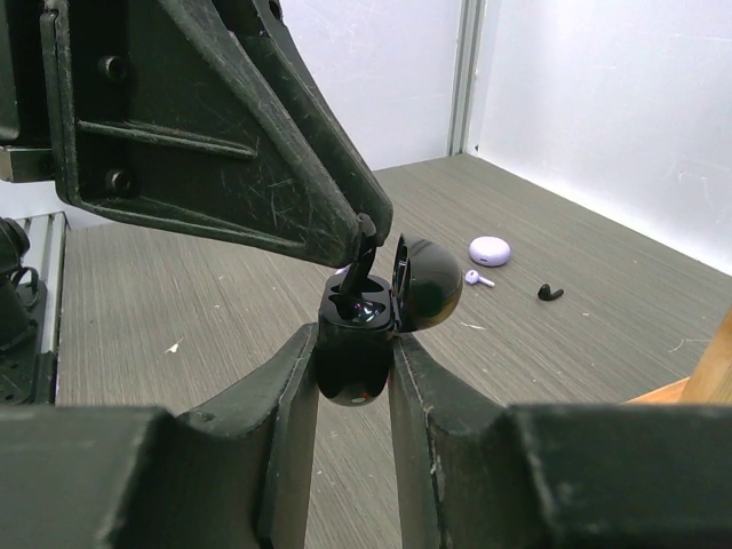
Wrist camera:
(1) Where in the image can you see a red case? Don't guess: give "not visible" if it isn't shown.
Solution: not visible
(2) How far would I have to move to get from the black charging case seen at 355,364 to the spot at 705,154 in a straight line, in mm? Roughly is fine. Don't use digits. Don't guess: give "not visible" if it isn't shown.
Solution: six hundred twenty-three millimetres
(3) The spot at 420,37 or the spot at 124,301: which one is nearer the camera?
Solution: the spot at 124,301
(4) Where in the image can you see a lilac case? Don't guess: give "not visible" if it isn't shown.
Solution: 490,249
